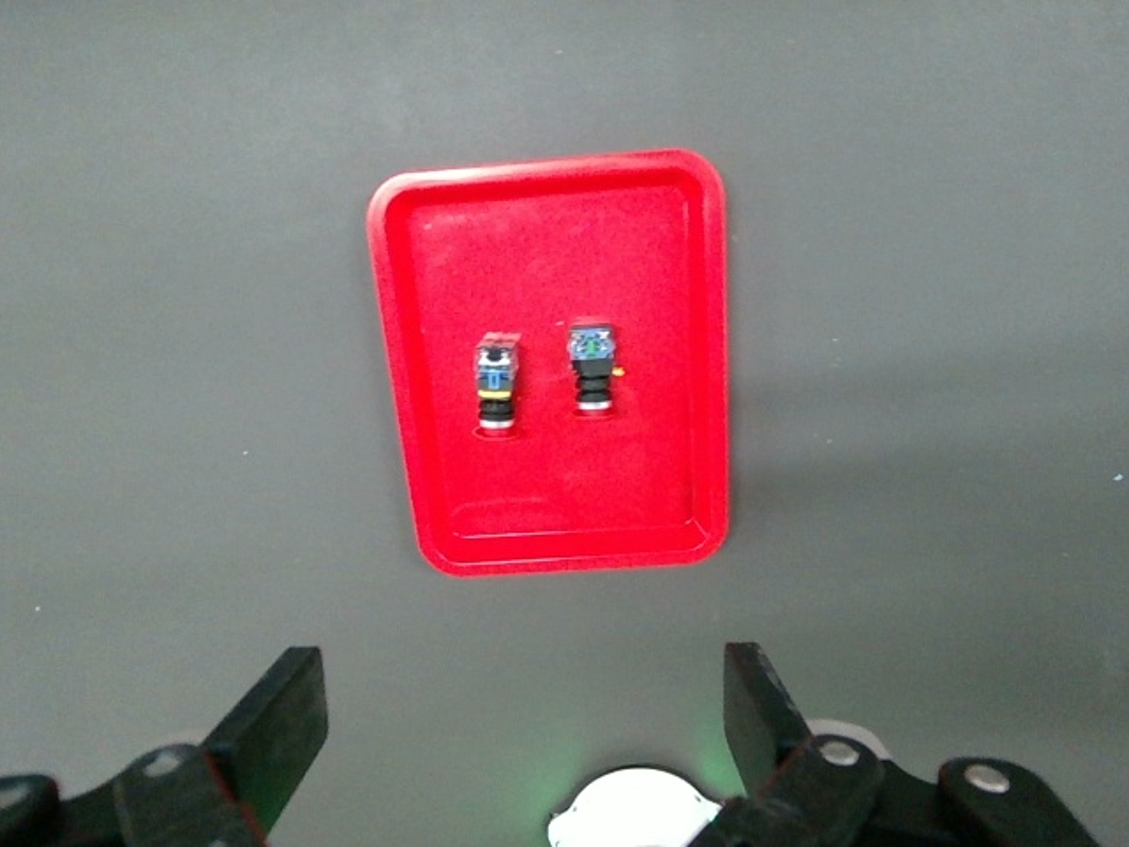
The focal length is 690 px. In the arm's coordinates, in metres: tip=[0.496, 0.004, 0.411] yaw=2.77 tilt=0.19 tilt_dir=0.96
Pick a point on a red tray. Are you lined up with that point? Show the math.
Red tray: pixel (530, 246)
Where the gripper would land: (578, 377)
Gap right in the picture ~ -0.038 m
Gap up in the picture ~ 0.100 m
Picture right, in the arm's axes = (cos(yaw), sin(yaw)) = (cos(2.77), sin(2.77)) = (-0.932, 0.363)
Picture up, in the arm's axes = (-sin(yaw), cos(yaw)) = (-0.363, -0.932)
Move = gap right * picture right + gap up * picture up = -0.038 * (-0.932, 0.363) + 0.100 * (-0.363, -0.932) = (-0.001, -0.107) m
Target = tip + move = (0.496, 0.004) + (-0.001, -0.107) = (0.495, -0.103) m
Distance to move = sqrt((-0.001)**2 + (-0.107)**2) = 0.107 m
Lined up (within 0.02 m)? 0.107 >= 0.02, so no
